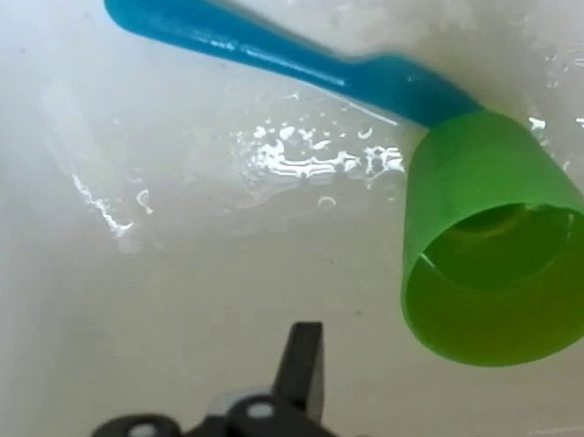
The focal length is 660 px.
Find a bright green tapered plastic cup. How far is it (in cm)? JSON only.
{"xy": [513, 254], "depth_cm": 27.0}
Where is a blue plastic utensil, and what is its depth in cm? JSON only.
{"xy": [167, 12], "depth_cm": 24.0}
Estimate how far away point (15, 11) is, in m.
0.245
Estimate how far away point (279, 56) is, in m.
0.253
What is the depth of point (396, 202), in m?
0.300
